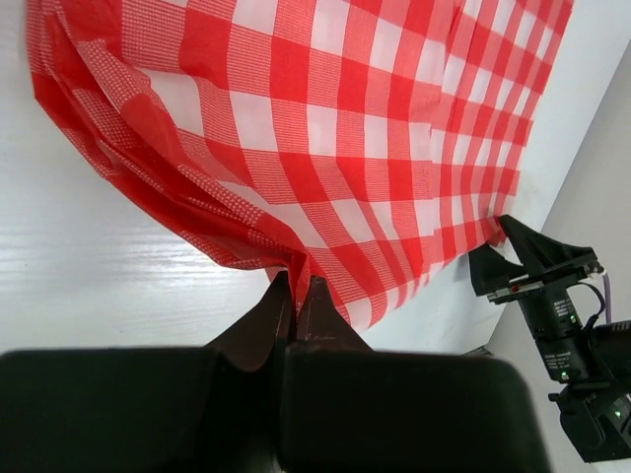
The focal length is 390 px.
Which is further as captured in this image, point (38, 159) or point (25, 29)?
point (38, 159)

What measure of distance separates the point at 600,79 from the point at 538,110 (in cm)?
21.3

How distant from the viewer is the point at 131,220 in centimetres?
21.7

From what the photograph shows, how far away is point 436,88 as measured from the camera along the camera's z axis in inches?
12.92

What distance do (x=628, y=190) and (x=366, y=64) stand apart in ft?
2.218

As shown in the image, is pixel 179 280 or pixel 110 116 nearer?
pixel 110 116

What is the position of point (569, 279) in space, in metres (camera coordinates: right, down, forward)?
(0.292, 0.045, 0.441)

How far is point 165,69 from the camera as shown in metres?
0.188

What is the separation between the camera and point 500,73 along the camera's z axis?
0.400m

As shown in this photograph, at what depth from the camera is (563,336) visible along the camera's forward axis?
1.436ft

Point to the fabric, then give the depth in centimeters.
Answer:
(325, 129), 26.9 centimeters

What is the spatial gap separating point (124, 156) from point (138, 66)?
0.050 metres

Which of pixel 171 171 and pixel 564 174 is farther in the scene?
pixel 564 174

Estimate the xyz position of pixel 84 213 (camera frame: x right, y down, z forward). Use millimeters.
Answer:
(-120, -14, 199)

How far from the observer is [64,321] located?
21.7cm

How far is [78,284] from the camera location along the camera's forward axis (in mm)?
213

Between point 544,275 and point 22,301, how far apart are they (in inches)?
18.80

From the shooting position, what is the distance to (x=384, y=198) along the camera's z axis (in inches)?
12.44
